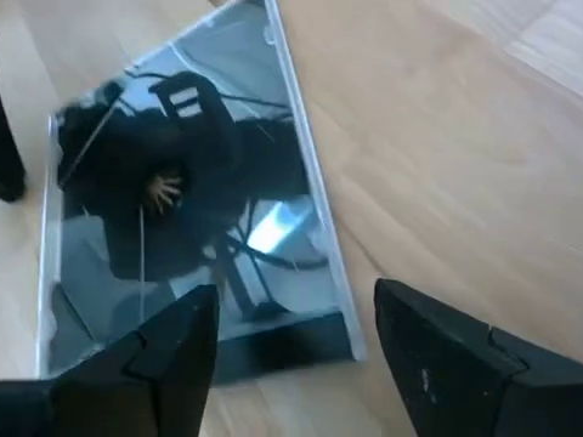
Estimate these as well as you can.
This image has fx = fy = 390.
> Tell me by how much the spot at pixel (176, 230) is farther from the camera than the spot at pixel (542, 130).
The difference in camera distance, the spot at pixel (176, 230) minus the spot at pixel (542, 130), is 3.9 cm.
> Tell me by how much the spot at pixel (169, 238) is farther from the camera than the spot at pixel (518, 340).
The difference in camera distance, the spot at pixel (169, 238) minus the spot at pixel (518, 340), is 9.5 cm.
> Tell me by how much the spot at pixel (537, 83) is farther from the camera than the spot at pixel (552, 356).
The difference in camera distance, the spot at pixel (537, 83) minus the spot at pixel (552, 356), is 6.7 cm.
> Find the depth of the spot at pixel (539, 120).
Seen from the camera, the spot at pixel (539, 120) lies at a depth of 13.0 cm.
> Give me the direct distance from the spot at pixel (169, 238) to the spot at pixel (176, 230).
From the spot at pixel (169, 238) to the spot at pixel (176, 230) it is 0.5 cm.
